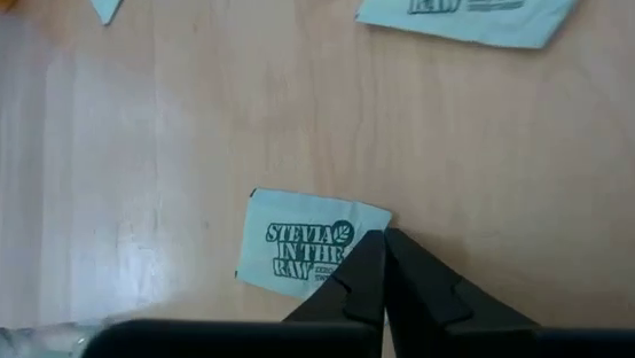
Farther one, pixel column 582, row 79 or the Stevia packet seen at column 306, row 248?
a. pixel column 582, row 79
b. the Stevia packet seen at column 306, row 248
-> b. the Stevia packet seen at column 306, row 248
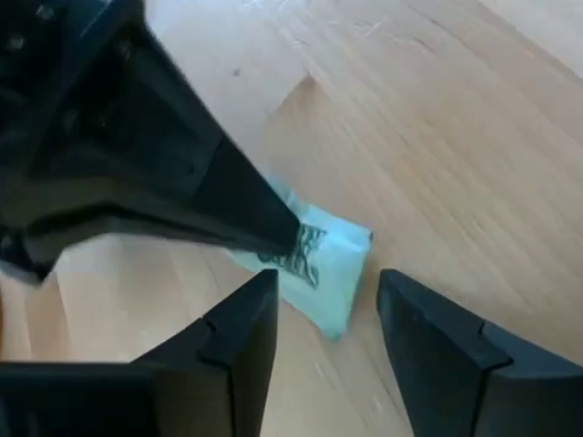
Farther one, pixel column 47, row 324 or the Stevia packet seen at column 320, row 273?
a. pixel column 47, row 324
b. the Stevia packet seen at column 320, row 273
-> a. pixel column 47, row 324
